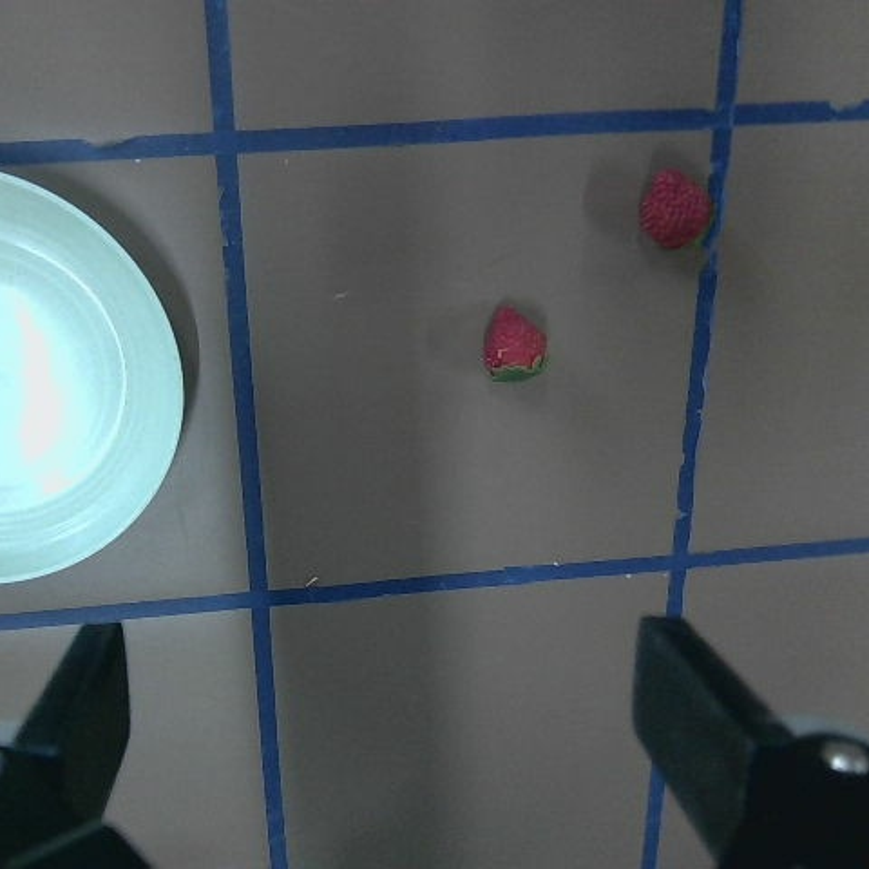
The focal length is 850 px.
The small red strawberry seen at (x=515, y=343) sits 16.0 inches from the camera.
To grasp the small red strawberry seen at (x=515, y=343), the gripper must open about 1.1 inches.
